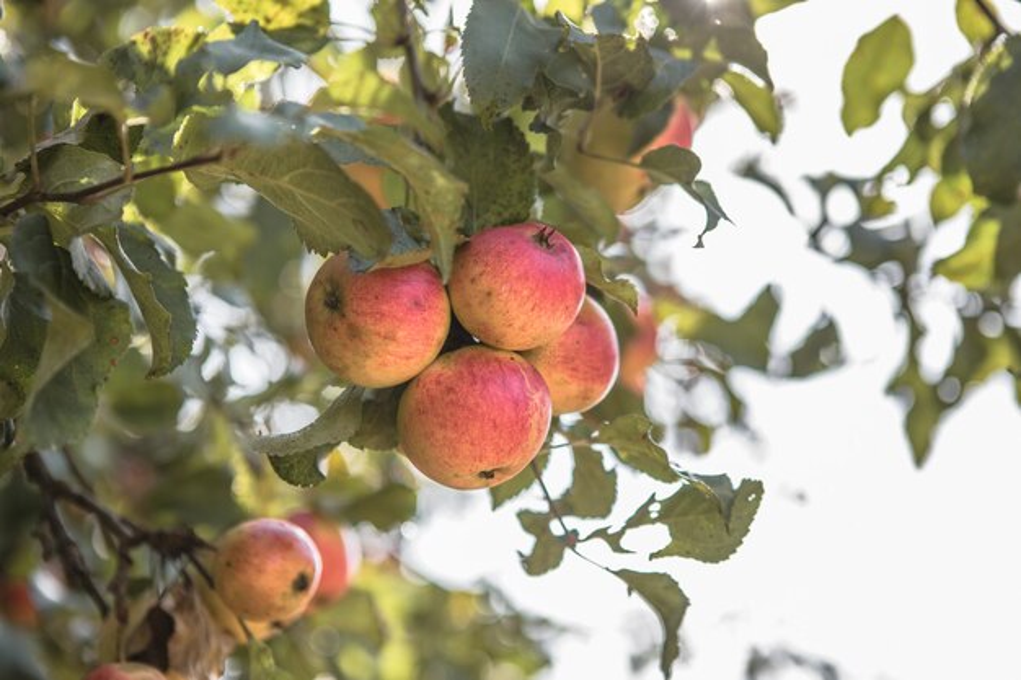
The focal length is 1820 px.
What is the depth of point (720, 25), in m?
0.952
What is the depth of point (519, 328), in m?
0.797
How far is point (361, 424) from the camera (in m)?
0.833
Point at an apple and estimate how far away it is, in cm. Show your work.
Position in the image: (473, 418)
Edges: (400, 449), (545, 385)
Span in the image = √((545 − 400)² + (449 − 385)²) = 158 px
Actual span ≈ 6.9 cm
Depth = focal length × actual span / span in the image = 1820 × 6.9 / 158 = 79.5 cm
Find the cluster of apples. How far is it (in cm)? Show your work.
Position in the image: (498, 356)
Edges: (309, 333), (618, 359)
Span in the image = √((618 − 309)² + (359 − 333)²) = 310 px
Actual span ≈ 13.6 cm
Depth = focal length × actual span / span in the image = 1820 × 13.6 / 310 = 79.8 cm
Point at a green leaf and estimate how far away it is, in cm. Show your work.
Position in the image: (300, 191)
Edges: (183, 126), (388, 240)
Span in the image = √((388 − 183)² + (240 − 126)²) = 235 px
Actual span ≈ 9.6 cm
Depth = focal length × actual span / span in the image = 1820 × 9.6 / 235 = 74.3 cm
